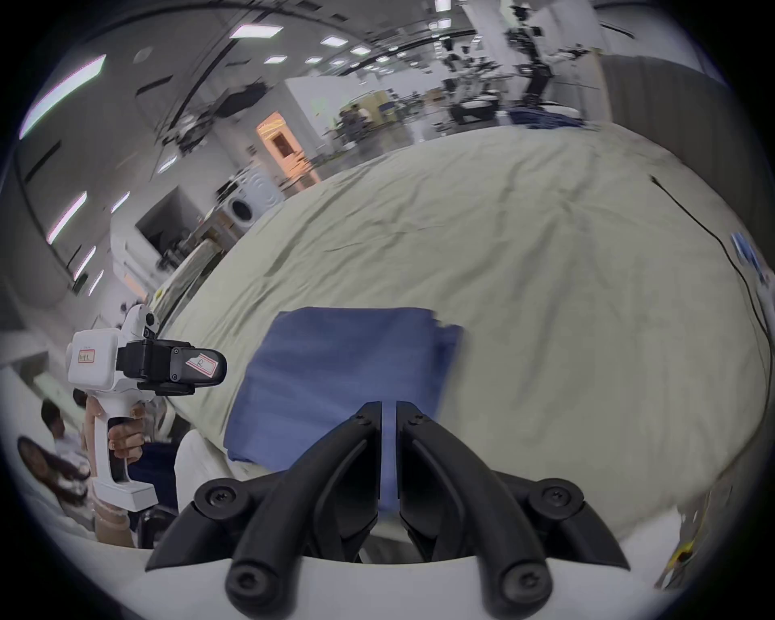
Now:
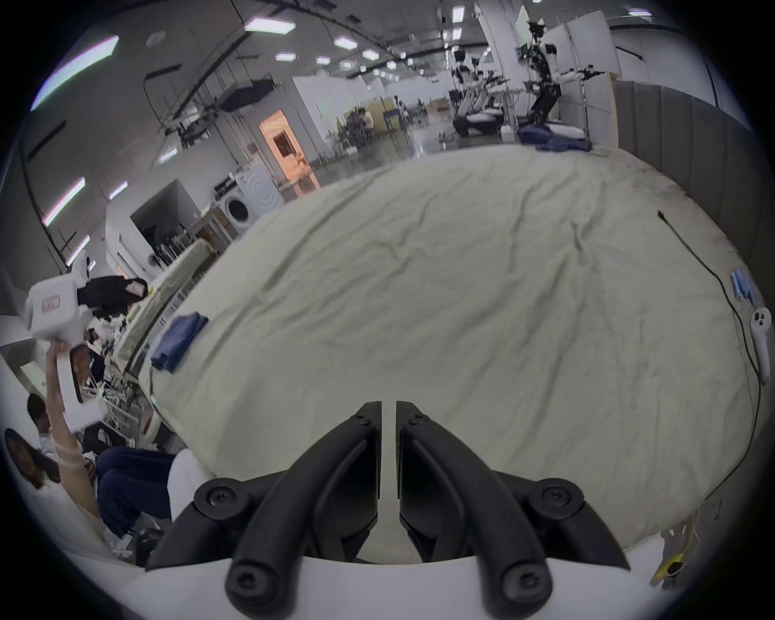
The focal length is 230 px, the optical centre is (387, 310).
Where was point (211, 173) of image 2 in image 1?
[212, 177]
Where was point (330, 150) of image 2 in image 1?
[329, 147]
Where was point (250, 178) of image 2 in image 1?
[251, 179]
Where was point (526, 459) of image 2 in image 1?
[521, 409]
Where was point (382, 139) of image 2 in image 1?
[380, 132]
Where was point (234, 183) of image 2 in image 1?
[235, 185]
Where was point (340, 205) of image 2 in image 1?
[337, 194]
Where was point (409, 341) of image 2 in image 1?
[400, 303]
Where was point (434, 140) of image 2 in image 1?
[431, 129]
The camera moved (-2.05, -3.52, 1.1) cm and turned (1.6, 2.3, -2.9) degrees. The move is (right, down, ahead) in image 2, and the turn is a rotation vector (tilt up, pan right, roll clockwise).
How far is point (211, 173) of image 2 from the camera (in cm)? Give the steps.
Match in image 1: (212, 177)
Lens distortion: too large to triangulate
Estimated depth: about 492.5 cm
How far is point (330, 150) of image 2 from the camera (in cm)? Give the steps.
Match in image 1: (329, 147)
Lens distortion: too large to triangulate
Estimated depth: about 554.4 cm
